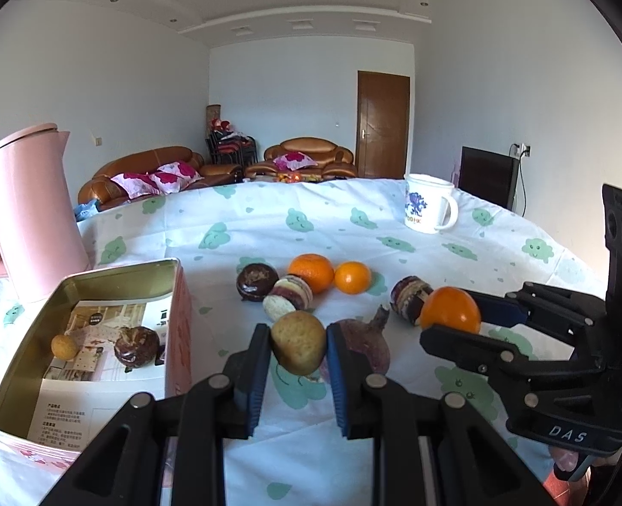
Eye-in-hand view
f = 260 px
Find the depth of the spot at pixel (320, 120).
A: 8.3 meters B: 3.9 meters

B

Camera-to-spot at pixel (228, 469) range?
A: 0.1 meters B: 0.2 meters

A

I'd like to know which is nearer the camera: the spot at pixel (297, 110) or the spot at pixel (478, 258).
A: the spot at pixel (478, 258) B: the spot at pixel (297, 110)

A

Given 1 meter, is the spot at pixel (488, 246) nearer the camera than that?
A: Yes B: No

A

Need depth of the spot at pixel (107, 166) from the camera.
A: 1.3 meters B: 0.9 meters C: 3.0 meters D: 2.0 meters

D

